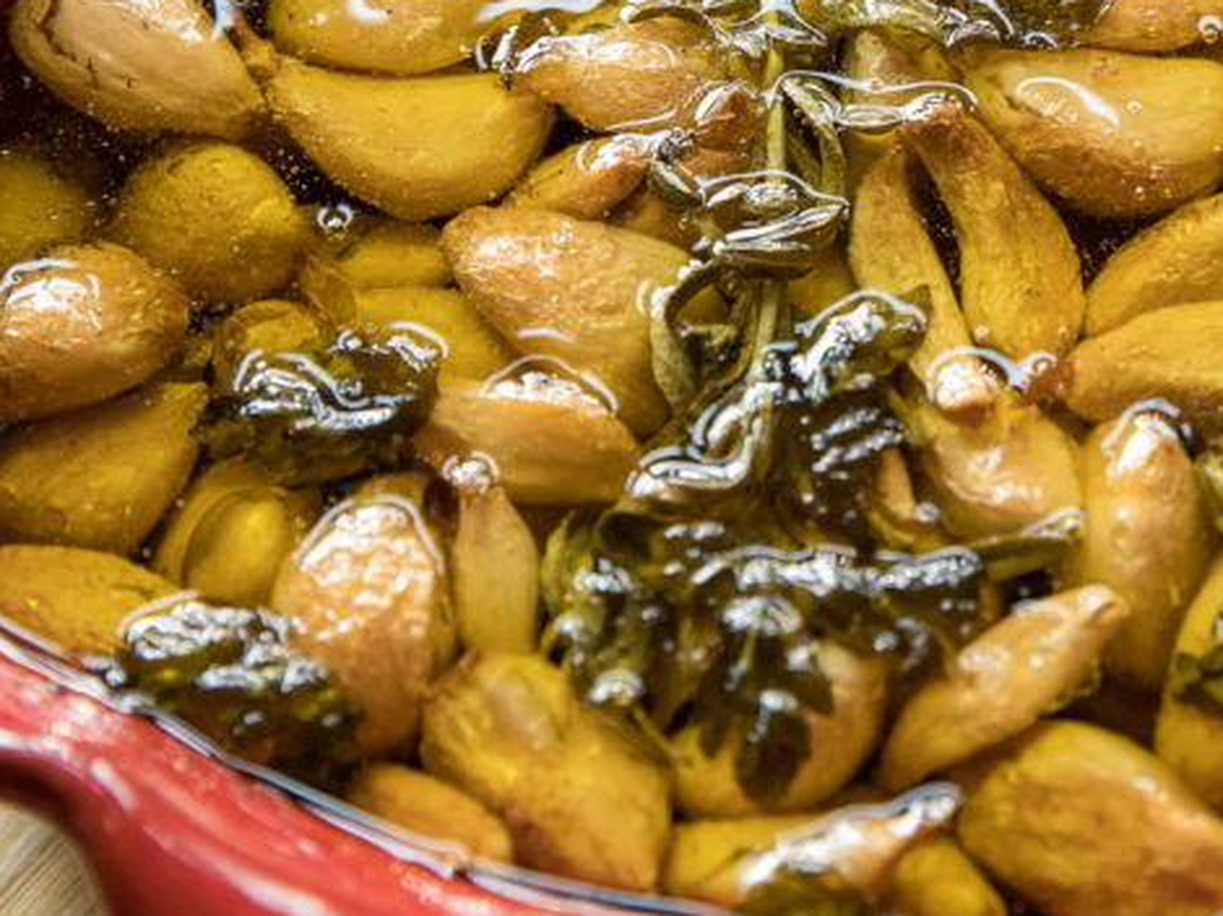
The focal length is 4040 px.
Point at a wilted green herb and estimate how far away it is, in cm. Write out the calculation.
Position in the image: (240, 685)
Edges: (126, 625), (357, 750)
Span in the image = sqrt((357 - 126)^2 + (750 - 625)^2) = 263 px
Actual span ≈ 2.2 cm
Depth = focal length * actual span / span in the image = 4040 * 2.2 / 263 = 33.8 cm
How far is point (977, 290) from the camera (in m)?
0.358
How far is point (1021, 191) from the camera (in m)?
0.361
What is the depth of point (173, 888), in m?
0.324
